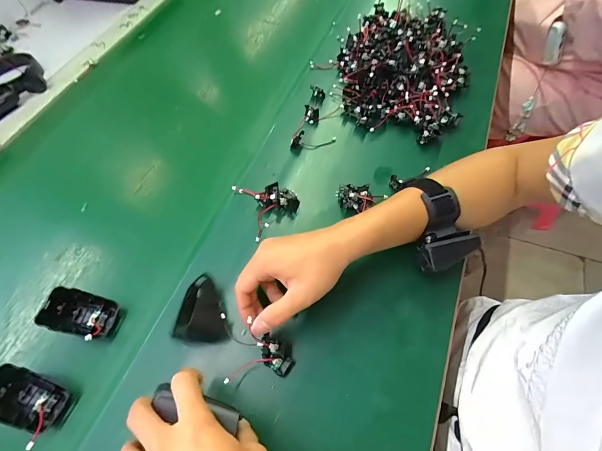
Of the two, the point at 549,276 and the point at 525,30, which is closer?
the point at 525,30

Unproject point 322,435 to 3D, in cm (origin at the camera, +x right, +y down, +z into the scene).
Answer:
(2.1, 20.4, 31.6)

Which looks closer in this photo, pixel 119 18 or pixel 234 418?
pixel 234 418

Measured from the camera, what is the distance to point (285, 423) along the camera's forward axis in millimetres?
319

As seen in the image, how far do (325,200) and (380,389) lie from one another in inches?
8.90

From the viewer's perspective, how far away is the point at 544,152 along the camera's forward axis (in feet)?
1.088

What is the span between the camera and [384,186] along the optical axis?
43.3 cm

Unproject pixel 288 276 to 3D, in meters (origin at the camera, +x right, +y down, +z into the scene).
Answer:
(-0.011, 0.047, 0.303)

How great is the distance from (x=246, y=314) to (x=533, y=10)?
861 millimetres

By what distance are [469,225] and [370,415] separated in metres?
0.230

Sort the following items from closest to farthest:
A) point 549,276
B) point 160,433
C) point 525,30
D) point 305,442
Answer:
1. point 160,433
2. point 305,442
3. point 525,30
4. point 549,276

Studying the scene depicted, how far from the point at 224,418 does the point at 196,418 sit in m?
0.027

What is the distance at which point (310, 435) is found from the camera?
0.316 m

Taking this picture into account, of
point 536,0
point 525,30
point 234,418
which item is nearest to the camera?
point 234,418

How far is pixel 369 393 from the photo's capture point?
0.327m

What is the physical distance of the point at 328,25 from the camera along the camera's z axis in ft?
2.702

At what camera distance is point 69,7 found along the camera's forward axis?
761 millimetres

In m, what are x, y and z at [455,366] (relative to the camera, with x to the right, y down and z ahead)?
(0.191, 0.174, 0.402)

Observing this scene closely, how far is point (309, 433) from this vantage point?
12.48 inches

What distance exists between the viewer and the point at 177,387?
0.828 ft

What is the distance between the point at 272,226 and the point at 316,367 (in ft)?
0.565

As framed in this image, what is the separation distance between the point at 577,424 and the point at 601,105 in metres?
0.781

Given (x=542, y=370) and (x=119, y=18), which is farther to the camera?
(x=119, y=18)
